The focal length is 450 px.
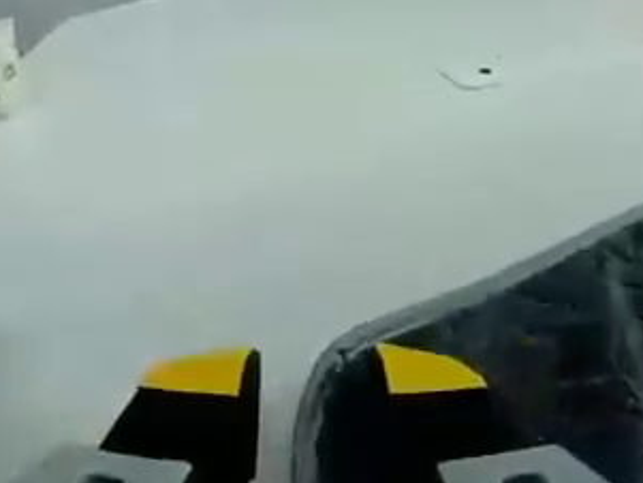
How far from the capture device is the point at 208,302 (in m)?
0.171

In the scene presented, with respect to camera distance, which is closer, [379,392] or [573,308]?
[379,392]

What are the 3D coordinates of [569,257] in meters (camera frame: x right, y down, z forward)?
(0.098, 0.010, 0.161)

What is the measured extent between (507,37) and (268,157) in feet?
0.923

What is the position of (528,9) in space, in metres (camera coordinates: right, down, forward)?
(0.256, -0.266, 0.450)

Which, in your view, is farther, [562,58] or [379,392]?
[562,58]

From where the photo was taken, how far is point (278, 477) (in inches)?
4.65

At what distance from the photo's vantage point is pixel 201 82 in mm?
340

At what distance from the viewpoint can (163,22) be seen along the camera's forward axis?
1.721 ft

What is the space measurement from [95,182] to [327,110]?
0.154m

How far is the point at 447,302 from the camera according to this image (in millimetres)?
154

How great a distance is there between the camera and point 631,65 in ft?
1.020

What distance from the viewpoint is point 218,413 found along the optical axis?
0.292ft

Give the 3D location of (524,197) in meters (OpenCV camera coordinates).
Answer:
(0.097, -0.018, 0.200)

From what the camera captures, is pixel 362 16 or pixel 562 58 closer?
pixel 562 58

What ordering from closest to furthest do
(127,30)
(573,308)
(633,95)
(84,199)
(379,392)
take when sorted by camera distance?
(379,392) → (573,308) → (84,199) → (633,95) → (127,30)

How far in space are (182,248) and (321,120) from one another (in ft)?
0.416

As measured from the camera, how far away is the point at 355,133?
25.8 cm

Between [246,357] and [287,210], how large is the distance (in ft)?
0.356

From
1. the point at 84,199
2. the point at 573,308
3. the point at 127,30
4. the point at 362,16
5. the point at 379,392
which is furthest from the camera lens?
the point at 127,30

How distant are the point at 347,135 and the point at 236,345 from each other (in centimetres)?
14.7

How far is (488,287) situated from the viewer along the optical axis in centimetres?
15.7

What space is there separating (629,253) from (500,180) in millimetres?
77
